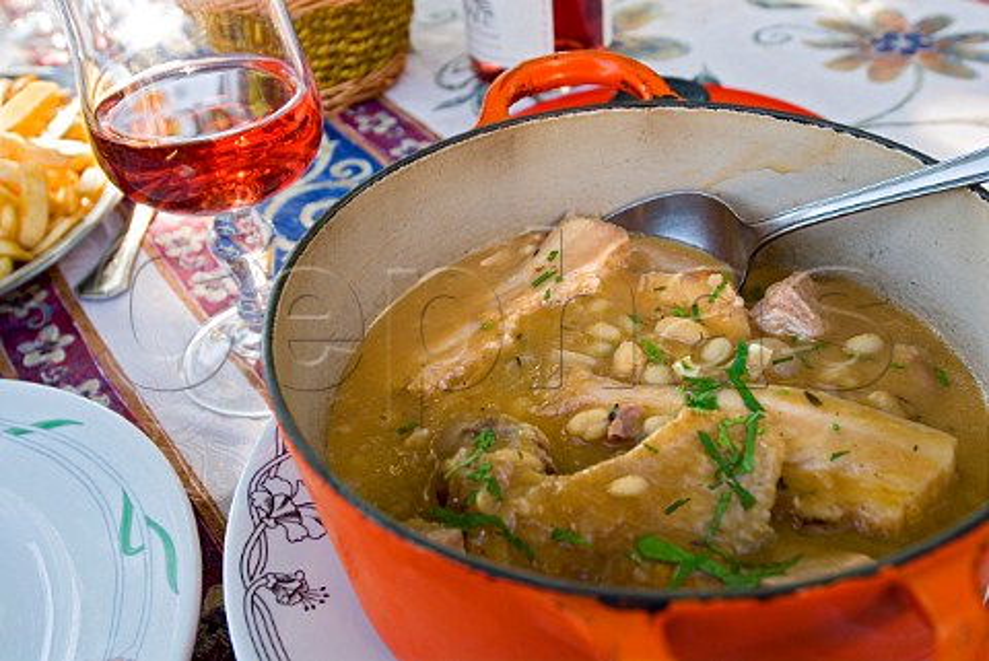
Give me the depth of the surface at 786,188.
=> Close to 26.1 in.
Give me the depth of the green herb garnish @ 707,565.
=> Close to 20.0 in.
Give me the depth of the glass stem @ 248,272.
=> Close to 28.4 in.
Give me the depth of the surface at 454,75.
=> Close to 36.9 in.
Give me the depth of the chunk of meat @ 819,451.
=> Close to 21.8 in.
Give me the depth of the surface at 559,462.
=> Close to 23.0 in.
